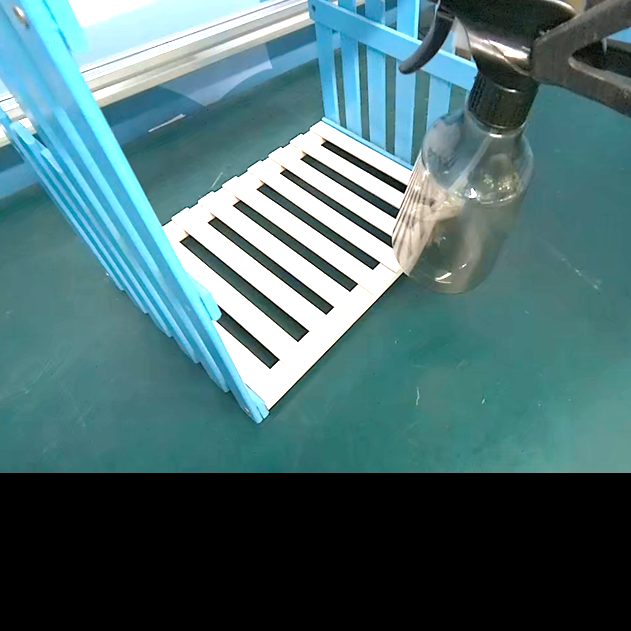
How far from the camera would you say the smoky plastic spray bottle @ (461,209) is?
Approx. 0.225 m.

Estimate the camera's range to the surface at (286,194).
Approx. 0.459 m.

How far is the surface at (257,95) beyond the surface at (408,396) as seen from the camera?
Approx. 0.262 m.

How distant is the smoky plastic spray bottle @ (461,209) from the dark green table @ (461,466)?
Approx. 0.175 m.

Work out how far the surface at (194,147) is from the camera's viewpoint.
Approx. 0.527 m.

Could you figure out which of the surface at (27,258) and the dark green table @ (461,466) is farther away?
The surface at (27,258).

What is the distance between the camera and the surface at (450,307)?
Approx. 0.362 m.

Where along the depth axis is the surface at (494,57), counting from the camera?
Approx. 0.176 m.

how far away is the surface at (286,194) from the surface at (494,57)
Approx. 0.301 m.

